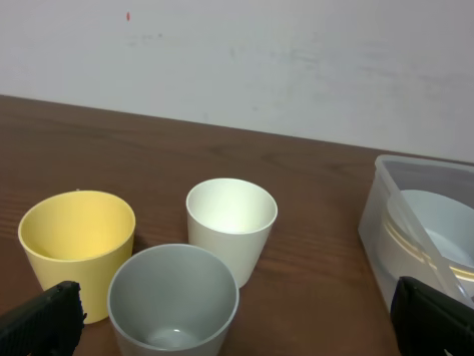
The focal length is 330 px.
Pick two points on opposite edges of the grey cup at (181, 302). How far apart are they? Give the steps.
Actual span ~ 7.6 cm
Edge pixels: (107, 302), (239, 302)
Span in the image = 239 - 107 = 132 px
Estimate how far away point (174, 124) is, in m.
0.591
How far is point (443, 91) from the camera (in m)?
0.557
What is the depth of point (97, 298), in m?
0.237
